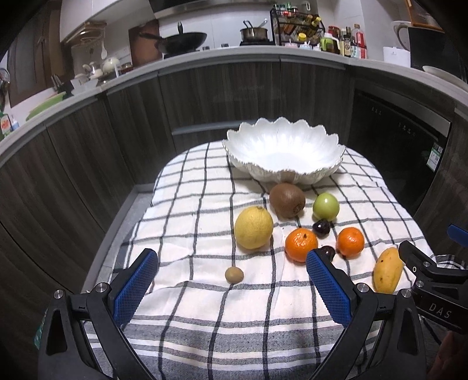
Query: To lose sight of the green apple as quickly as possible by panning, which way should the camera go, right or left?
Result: left
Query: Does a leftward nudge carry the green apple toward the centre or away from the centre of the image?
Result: toward the centre
